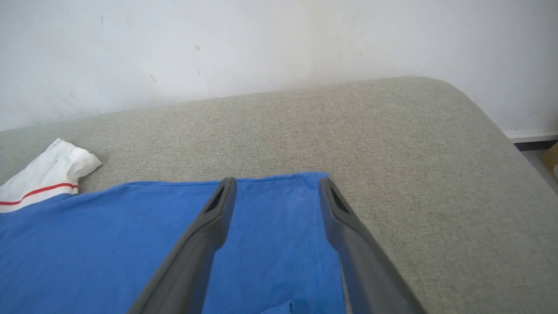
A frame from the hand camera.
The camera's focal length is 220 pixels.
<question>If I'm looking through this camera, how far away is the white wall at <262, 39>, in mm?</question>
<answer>Roughly 405 millimetres.</answer>
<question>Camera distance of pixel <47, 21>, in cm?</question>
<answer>Roughly 37.5 centimetres.</answer>
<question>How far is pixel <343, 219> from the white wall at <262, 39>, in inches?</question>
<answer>They're about 16.1 inches apart.</answer>
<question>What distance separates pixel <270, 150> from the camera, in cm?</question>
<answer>The camera is 26.1 centimetres from pixel <270, 150>.</answer>
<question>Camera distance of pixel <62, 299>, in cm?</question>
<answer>Around 17.5 centimetres.</answer>
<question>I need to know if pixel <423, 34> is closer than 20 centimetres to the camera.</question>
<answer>No.</answer>
